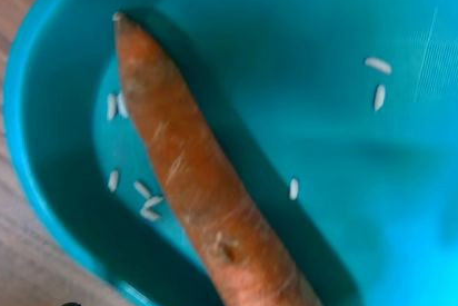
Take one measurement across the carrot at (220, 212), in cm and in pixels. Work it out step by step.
Actual span: about 1.9 cm
Opposite edges: (187, 232), (248, 196)
Apparent span = sqrt((248 - 187)^2 + (232 - 196)^2) = 71 px
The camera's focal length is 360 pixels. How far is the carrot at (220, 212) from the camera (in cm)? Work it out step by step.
Depth = focal length * actual span / apparent span = 360 * 1.9 / 71 = 9.6 cm
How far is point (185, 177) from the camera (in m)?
0.089
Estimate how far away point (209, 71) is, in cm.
9.4
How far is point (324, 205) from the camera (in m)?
0.112
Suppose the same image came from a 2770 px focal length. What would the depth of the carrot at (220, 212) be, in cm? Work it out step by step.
Depth = focal length * actual span / apparent span = 2770 * 1.9 / 71 = 74.1 cm
